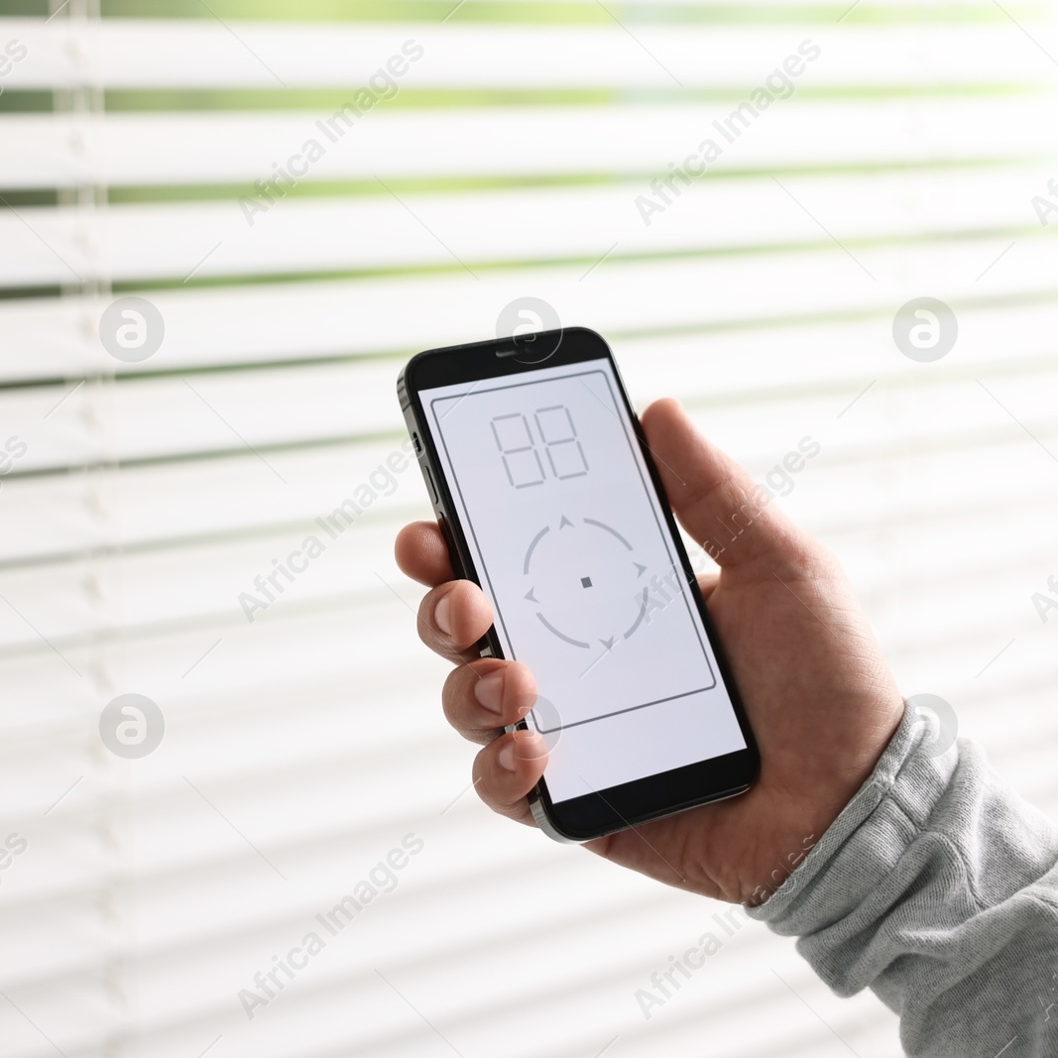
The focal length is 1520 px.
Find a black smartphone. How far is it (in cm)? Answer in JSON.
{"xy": [579, 574], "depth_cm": 43.6}
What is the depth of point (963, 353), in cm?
58.8
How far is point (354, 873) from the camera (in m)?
0.503
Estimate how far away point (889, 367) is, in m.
0.574
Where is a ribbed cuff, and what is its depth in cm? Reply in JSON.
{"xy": [867, 833], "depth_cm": 41.8}
